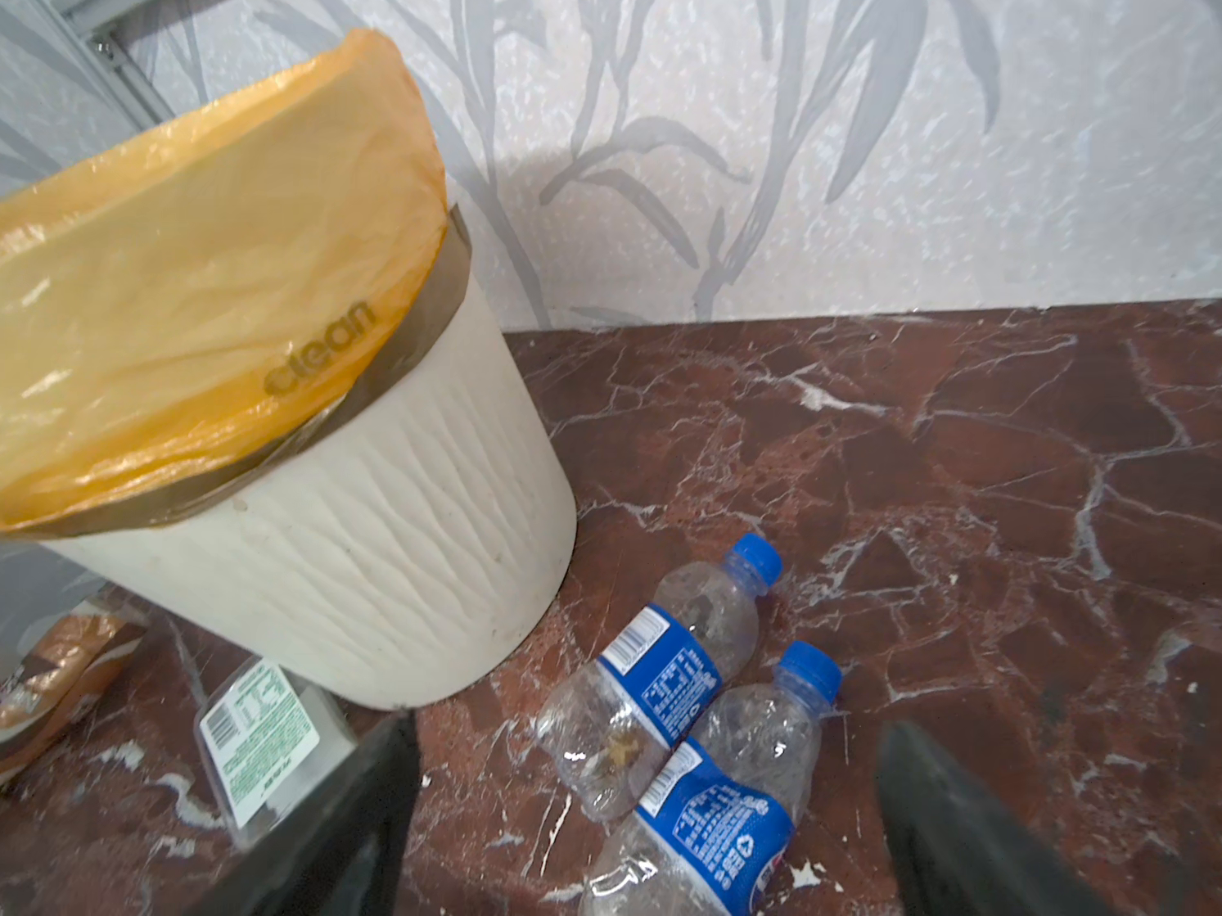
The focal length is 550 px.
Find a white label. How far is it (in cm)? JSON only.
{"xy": [259, 733], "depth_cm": 34.0}
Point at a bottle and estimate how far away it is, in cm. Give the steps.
Location: (624, 709)
Endpoints: (566, 783), (759, 537)
Size in pixels = sqrt((759 - 566)^2 + (783 - 537)^2) = 313 px
Actual size ≈ 15.5 cm
Depth = focal length * actual size / size in pixels = 550 * 15.5 / 313 = 27.2 cm
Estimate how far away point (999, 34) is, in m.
0.36
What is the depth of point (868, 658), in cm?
30.3
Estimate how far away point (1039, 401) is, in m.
0.38
